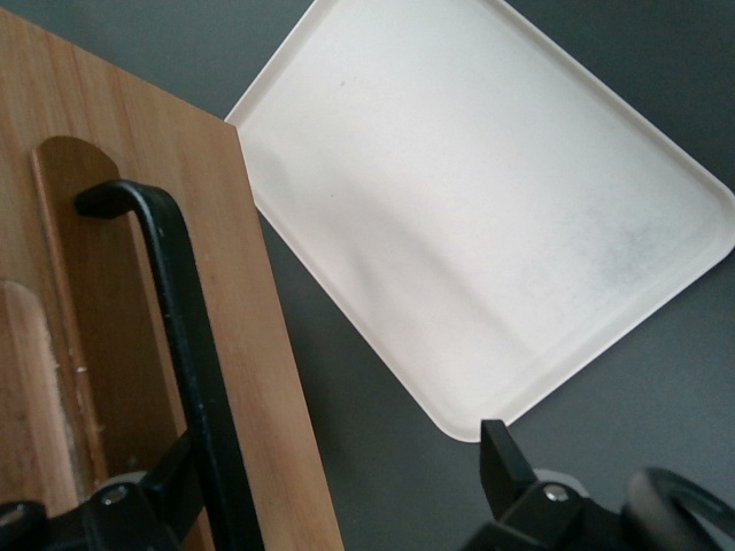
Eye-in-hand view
Input: Which is closer to where the photo was taken from, pixel [467, 36] or pixel [334, 425]?
Output: pixel [467, 36]
Input: Tell me the distance between the camera and pixel [548, 105]. Measure in metres.
Output: 0.336 meters
Input: Does pixel [513, 18] appear closer to the camera than pixel [335, 91] in this picture? Yes or no?
Output: yes
Input: What's the z-distance of pixel [486, 254] from the camera (metres)?
Output: 0.357 meters
Input: I want to know how far pixel [495, 330] is from the camera. Measure in metres.
Output: 0.356 meters
